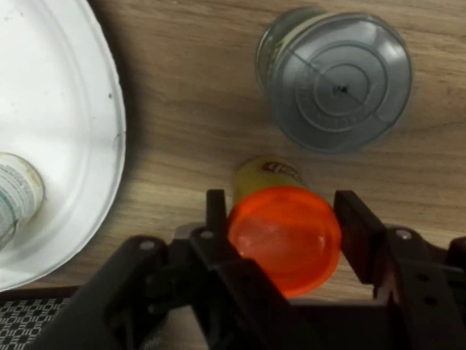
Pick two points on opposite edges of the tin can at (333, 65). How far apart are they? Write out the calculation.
Actual size ≈ 4.5 cm
Opposite edges: (323, 152), (340, 14)
Size in pixels = √((340 - 323)² + (152 - 14)²) = 139 px
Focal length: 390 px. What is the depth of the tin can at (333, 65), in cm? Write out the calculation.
Distance = focal length · actual size / size in pixels = 390 · 4.5 / 139 = 12.6 cm
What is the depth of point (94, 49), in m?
0.166
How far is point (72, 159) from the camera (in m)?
0.204
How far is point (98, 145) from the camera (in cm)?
18.6
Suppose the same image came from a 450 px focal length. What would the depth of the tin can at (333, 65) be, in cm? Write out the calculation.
Distance = focal length · actual size / size in pixels = 450 · 4.5 / 139 = 14.6 cm
